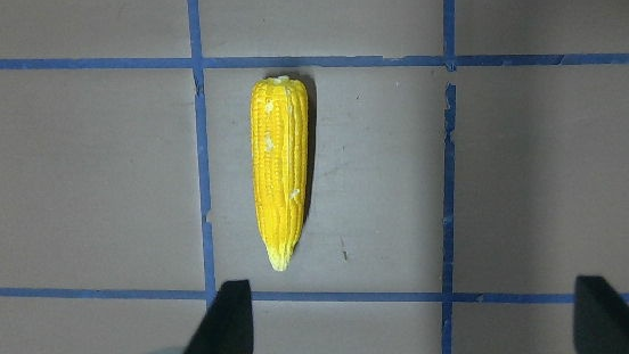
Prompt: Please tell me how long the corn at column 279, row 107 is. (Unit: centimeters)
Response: 18.7

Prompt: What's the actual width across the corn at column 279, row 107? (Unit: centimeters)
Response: 4.8

